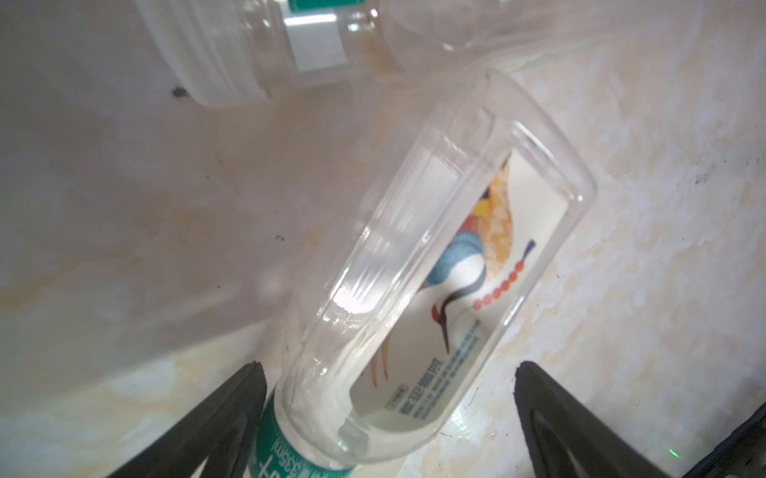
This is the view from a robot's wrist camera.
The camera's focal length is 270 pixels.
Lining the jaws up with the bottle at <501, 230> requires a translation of 1 inch to the right and 2 inches up.
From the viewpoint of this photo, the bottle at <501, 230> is 3 inches away.
